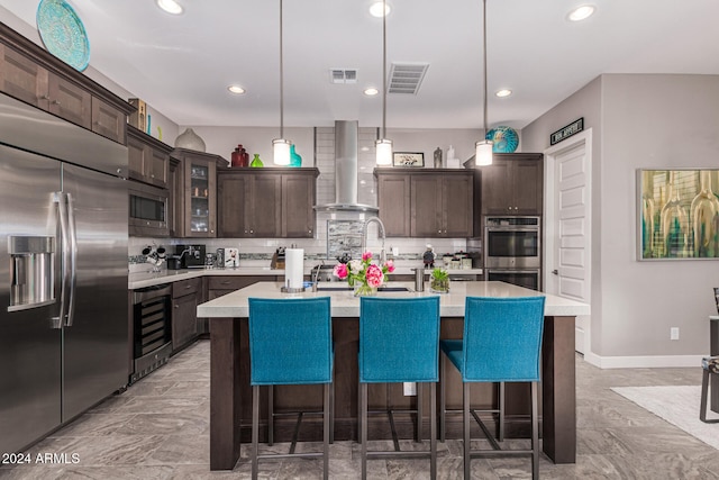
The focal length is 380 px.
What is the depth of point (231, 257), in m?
5.410
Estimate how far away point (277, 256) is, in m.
5.250
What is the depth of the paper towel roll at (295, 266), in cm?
248.8
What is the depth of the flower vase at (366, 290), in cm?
244.9
